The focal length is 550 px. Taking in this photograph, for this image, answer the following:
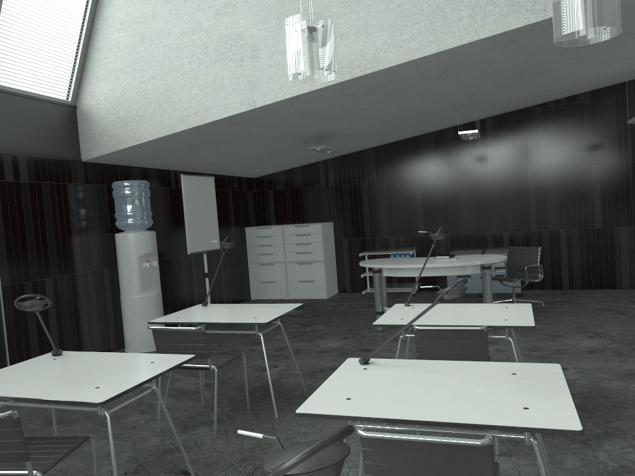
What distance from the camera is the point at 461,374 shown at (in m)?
2.20

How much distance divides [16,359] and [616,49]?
6352 mm

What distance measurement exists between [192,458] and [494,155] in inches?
254

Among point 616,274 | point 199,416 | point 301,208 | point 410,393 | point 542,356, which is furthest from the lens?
point 301,208

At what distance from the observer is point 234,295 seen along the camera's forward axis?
8.40 metres

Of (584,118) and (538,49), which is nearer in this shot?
(538,49)

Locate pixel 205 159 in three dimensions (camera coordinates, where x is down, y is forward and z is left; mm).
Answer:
(-965, 6763, 1377)

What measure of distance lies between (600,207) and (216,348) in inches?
220

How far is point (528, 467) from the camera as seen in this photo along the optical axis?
2.77 m

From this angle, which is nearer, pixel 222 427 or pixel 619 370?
pixel 222 427

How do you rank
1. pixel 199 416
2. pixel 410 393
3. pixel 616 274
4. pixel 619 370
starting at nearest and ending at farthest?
pixel 410 393, pixel 199 416, pixel 619 370, pixel 616 274

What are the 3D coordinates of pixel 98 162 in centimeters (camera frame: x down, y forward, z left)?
(-79, 569, 226)

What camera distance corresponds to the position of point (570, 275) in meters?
7.84

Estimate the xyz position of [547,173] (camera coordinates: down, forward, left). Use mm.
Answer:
(-924, 7844, -3286)

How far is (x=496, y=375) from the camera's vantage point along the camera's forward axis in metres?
2.16

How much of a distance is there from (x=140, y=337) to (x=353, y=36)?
3.60 metres

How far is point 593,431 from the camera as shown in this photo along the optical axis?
3134 mm

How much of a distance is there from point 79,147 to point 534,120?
6034 millimetres

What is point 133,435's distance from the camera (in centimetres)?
349

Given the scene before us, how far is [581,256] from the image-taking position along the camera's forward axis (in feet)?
25.5

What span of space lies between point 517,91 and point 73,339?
5631 millimetres

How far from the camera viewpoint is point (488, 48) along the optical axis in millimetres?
4542

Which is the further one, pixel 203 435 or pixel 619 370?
pixel 619 370
